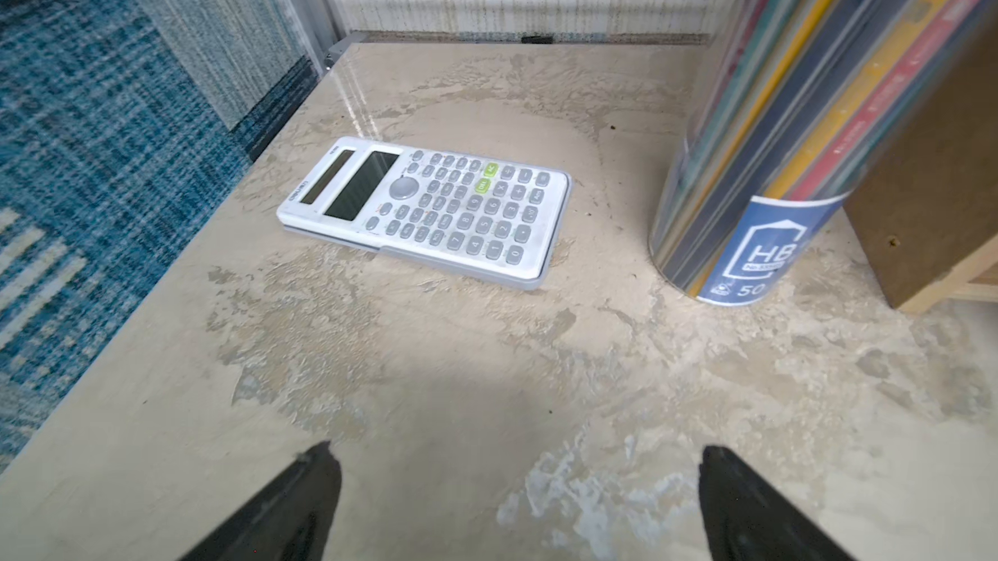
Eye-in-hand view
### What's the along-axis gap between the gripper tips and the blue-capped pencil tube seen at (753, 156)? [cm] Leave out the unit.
7.0

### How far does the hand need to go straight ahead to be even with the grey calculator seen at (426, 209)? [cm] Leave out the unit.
15.0

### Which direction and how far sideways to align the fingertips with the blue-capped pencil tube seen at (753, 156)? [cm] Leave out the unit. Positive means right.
8.1

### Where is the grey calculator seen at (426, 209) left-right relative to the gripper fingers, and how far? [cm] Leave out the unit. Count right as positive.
-5.8

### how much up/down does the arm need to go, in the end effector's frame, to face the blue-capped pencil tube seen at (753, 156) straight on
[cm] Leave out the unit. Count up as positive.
5.6

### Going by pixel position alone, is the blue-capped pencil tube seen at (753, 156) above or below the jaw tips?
above

